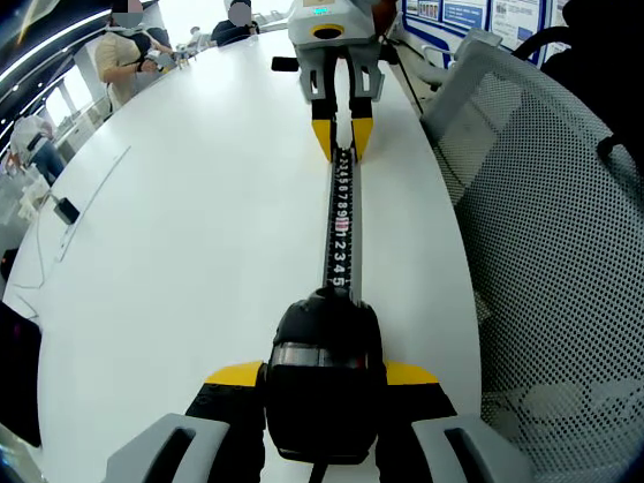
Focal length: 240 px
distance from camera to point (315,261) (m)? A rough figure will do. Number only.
0.20
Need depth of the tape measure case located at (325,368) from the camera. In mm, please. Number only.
74
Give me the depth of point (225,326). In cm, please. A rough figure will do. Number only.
17
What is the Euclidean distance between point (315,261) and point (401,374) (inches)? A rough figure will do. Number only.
5
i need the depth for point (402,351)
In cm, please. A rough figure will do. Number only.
15
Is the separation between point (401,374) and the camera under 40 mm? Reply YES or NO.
NO
